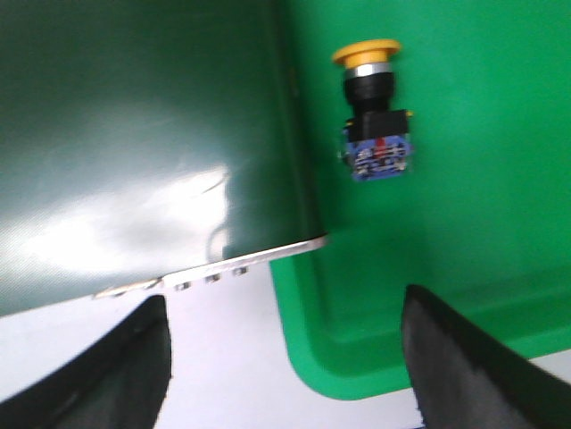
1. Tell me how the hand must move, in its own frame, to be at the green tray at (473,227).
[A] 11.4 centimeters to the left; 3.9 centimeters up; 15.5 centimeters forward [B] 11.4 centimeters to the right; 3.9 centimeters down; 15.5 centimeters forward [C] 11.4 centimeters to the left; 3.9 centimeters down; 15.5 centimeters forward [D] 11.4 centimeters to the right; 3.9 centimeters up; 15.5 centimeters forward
B
